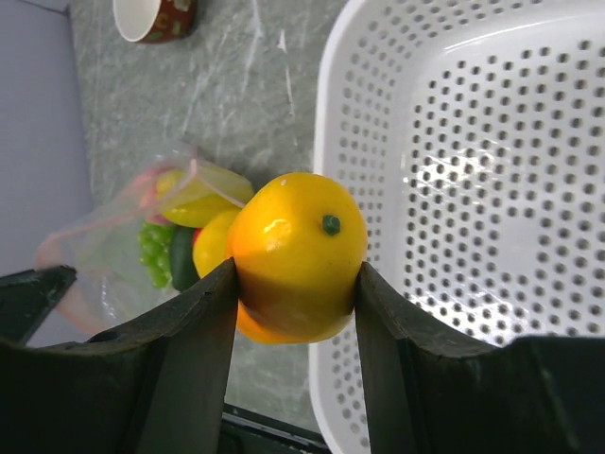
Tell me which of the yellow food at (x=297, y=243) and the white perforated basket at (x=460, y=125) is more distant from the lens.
The white perforated basket is farther.

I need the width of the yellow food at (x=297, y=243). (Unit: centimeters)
Approximately 4.5 cm.

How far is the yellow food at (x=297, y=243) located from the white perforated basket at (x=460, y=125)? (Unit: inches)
8.5 in or so.

